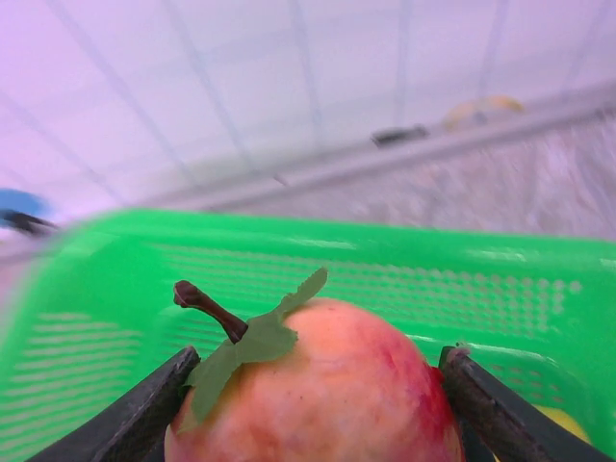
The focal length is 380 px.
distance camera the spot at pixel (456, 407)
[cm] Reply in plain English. The spot at pixel (456, 407) appears at a camera distance of 7.7cm.
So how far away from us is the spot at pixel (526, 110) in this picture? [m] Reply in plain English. The range from the camera to the spot at pixel (526, 110) is 0.347m.
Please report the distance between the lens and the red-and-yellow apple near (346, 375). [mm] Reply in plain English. In this image, the depth of the red-and-yellow apple near (346, 375) is roughly 70mm.
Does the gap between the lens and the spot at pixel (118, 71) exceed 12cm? yes
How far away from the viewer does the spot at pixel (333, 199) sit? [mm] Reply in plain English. The depth of the spot at pixel (333, 199) is 328mm.
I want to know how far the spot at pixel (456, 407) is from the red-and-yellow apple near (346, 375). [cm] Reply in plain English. The direct distance between the spot at pixel (456, 407) and the red-and-yellow apple near (346, 375) works out to 2.6cm.
